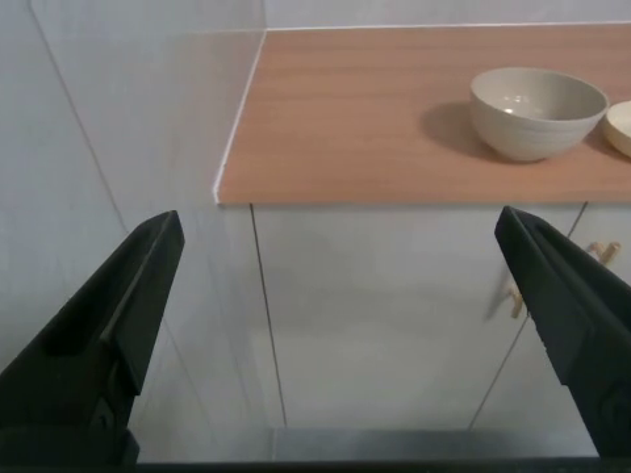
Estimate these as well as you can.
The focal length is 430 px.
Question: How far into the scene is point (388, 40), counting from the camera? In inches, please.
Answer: 31.1 inches.

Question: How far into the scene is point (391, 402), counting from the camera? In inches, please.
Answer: 32.3 inches.

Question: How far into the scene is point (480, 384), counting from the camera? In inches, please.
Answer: 30.2 inches.

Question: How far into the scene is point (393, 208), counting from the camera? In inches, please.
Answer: 18.6 inches.

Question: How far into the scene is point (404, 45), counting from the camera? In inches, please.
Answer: 30.3 inches.

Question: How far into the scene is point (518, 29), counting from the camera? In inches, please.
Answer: 33.4 inches.

